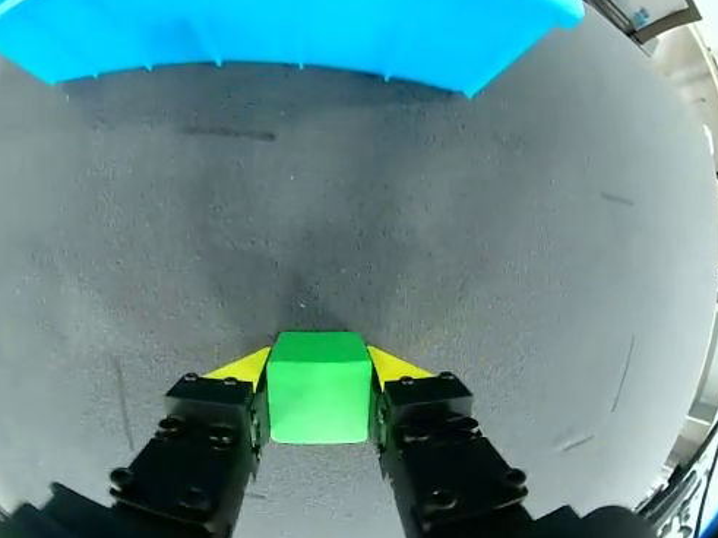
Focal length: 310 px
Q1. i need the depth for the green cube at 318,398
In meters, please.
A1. Around 0.081m.

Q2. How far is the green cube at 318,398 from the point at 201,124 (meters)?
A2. Best guess: 0.101m.

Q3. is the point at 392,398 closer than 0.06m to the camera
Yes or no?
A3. No

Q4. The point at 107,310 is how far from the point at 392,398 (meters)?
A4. It comes to 0.110m.

